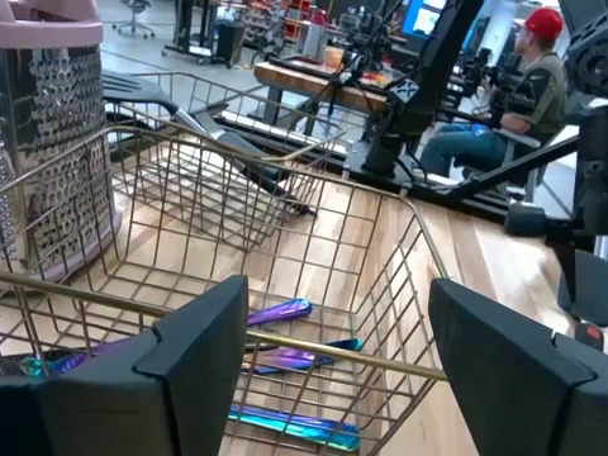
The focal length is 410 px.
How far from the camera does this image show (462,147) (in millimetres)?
1895

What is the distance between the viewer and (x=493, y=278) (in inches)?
21.84

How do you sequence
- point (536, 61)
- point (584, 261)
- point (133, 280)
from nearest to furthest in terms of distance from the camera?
point (133, 280) < point (584, 261) < point (536, 61)

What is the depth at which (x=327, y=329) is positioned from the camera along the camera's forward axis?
385 millimetres

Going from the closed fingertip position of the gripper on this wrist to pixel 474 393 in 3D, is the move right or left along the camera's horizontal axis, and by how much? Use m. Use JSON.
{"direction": "right", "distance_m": 0.025}

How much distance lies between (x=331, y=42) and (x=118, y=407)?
260.9 centimetres

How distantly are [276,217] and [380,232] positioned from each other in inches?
6.16

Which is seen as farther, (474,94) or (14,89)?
(474,94)

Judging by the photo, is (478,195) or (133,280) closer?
(133,280)

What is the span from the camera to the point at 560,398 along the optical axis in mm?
60

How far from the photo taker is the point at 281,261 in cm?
47.1

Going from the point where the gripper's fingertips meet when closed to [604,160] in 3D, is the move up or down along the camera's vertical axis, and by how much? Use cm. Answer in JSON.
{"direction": "up", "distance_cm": 8.8}

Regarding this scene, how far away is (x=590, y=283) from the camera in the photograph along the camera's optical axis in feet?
1.725

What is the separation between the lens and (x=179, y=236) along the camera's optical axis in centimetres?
46.9

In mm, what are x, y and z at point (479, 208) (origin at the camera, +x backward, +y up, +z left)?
(-745, 36, -319)

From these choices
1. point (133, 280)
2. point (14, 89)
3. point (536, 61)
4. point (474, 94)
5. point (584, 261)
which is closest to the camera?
point (14, 89)

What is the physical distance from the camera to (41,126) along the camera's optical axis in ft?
0.969

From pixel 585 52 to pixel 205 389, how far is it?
1.687ft

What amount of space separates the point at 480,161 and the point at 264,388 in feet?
6.103

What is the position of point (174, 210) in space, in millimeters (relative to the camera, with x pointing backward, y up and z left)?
(-519, 22, 164)

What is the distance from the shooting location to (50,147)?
30.8cm

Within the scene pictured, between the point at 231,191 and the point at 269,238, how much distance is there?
12.7cm

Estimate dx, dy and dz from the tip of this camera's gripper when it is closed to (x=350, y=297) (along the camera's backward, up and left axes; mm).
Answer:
(-333, -55, -40)

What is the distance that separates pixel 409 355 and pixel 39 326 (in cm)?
31.3

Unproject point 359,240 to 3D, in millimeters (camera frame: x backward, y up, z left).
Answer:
(-561, -16, -75)

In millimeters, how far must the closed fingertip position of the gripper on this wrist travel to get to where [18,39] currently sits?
277

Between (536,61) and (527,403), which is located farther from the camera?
(536,61)
